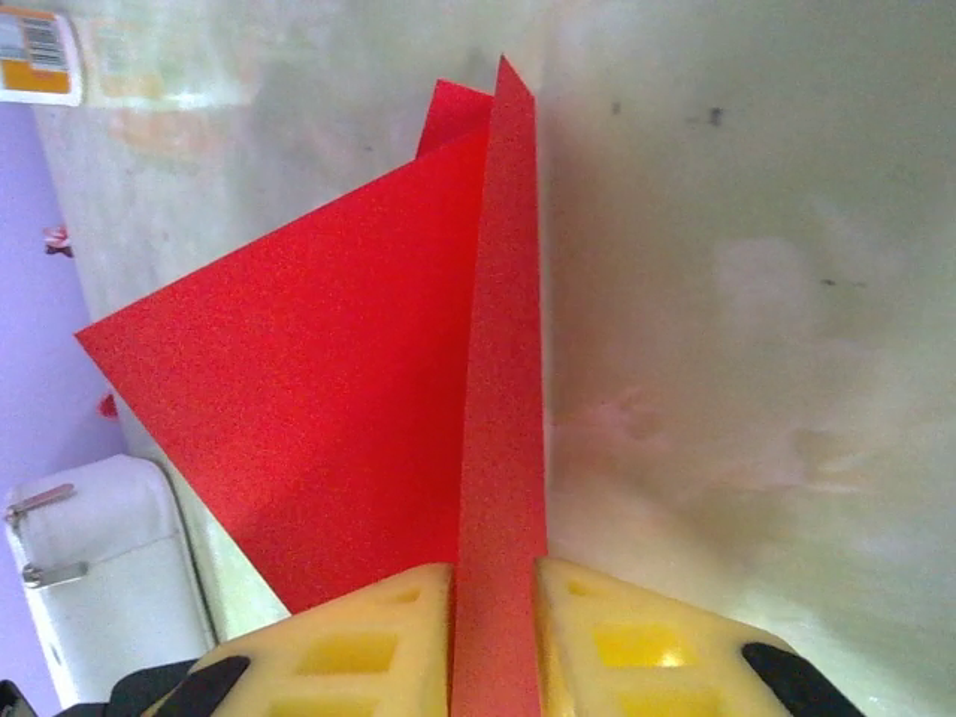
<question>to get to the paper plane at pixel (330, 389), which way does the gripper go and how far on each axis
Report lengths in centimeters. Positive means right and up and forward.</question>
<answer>-2.8, 2.6, 1.9</answer>
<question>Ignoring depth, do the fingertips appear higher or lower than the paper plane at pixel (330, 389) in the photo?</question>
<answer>lower</answer>
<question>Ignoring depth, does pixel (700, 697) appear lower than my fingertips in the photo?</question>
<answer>yes</answer>
